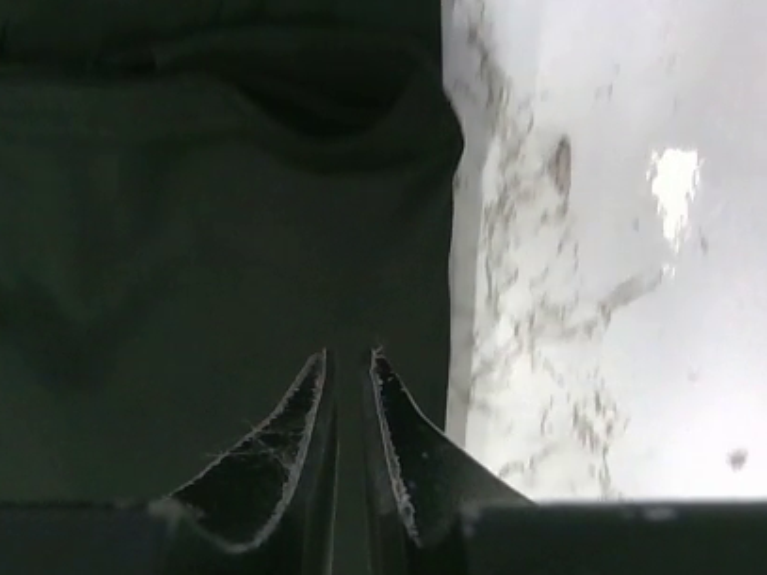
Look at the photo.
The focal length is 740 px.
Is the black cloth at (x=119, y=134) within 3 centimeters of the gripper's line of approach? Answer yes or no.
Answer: No
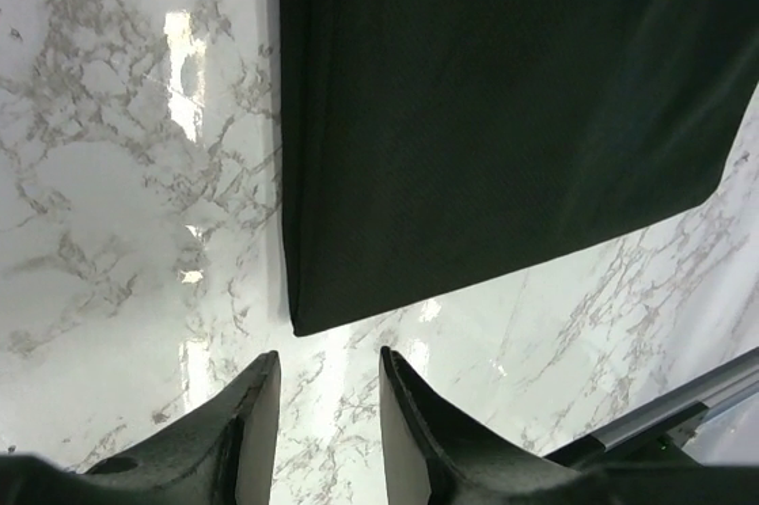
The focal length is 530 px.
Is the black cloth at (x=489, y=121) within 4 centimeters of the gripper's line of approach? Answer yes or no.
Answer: No
